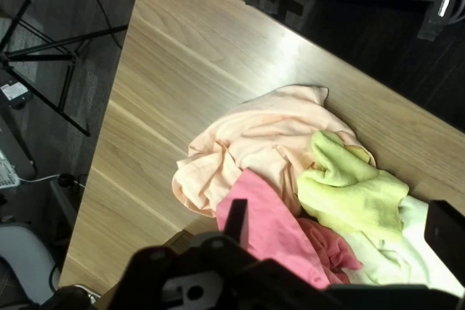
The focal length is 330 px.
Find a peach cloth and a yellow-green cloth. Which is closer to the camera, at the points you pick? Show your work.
Peach cloth: at (256, 139), depth ≈ 49.8 cm
Yellow-green cloth: at (351, 193), depth ≈ 44.9 cm
Compare the depths: 44.9 < 49.8
Closer to the camera: yellow-green cloth
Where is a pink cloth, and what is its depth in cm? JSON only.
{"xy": [333, 250], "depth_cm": 51.6}
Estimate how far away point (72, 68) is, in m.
1.520
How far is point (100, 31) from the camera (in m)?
1.327
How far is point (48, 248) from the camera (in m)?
1.293
